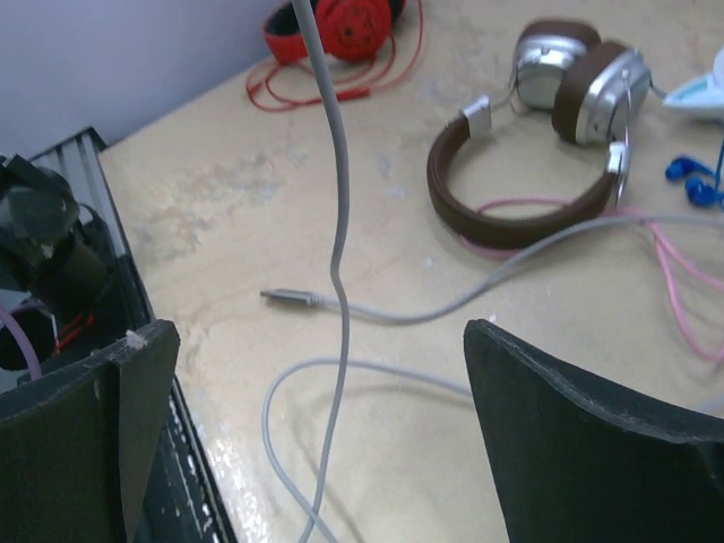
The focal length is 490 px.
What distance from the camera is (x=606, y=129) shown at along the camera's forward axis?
0.408m

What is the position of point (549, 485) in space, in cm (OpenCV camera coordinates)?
(3.6, 4.2, 9.7)

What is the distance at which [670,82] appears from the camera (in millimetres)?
469

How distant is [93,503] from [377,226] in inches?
14.43

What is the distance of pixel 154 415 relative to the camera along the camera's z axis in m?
0.126

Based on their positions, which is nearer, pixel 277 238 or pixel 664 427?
pixel 664 427

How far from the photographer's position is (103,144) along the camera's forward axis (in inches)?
25.75

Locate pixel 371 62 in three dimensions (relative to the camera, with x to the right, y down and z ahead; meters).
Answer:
(0.010, -0.248, 0.589)

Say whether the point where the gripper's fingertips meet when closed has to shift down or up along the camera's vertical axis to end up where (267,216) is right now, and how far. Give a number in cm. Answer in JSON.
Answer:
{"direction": "up", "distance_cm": 7.2}

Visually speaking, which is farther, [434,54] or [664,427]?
[434,54]

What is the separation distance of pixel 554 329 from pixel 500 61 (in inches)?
12.76

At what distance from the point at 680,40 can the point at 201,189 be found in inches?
19.74

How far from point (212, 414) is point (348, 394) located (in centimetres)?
10.9

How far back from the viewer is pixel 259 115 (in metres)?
0.580

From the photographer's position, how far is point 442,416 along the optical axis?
33.5cm

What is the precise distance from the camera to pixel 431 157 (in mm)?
429

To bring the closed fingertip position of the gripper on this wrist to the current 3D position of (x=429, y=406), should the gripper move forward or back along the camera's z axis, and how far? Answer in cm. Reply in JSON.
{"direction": "forward", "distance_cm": 19.1}

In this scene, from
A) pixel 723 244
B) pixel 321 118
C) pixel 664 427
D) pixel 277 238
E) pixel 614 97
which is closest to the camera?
pixel 664 427

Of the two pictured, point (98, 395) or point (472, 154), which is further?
point (472, 154)

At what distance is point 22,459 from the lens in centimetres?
6.9

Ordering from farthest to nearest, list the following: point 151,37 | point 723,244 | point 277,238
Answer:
point 151,37, point 277,238, point 723,244

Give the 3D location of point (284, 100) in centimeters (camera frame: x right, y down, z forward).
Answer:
(-9.3, -20.4, 58.4)

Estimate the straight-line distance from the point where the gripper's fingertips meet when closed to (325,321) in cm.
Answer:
25.0

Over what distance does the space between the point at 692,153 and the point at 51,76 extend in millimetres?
685

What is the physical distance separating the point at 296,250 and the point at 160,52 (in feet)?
1.247

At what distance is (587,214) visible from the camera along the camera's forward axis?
0.370 meters

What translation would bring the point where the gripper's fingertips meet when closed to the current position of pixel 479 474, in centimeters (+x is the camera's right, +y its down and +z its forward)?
(8.6, 10.9, 16.0)
